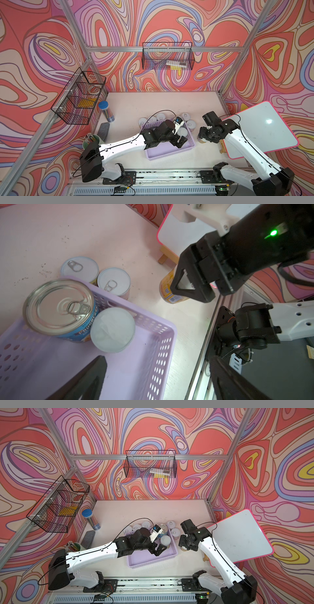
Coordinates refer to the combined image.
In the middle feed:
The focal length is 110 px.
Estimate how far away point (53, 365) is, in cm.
21.6
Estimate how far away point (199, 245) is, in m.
0.123
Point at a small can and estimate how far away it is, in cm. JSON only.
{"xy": [113, 329], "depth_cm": 19.4}
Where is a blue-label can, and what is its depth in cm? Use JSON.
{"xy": [59, 305], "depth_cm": 16.6}
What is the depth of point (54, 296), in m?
0.168
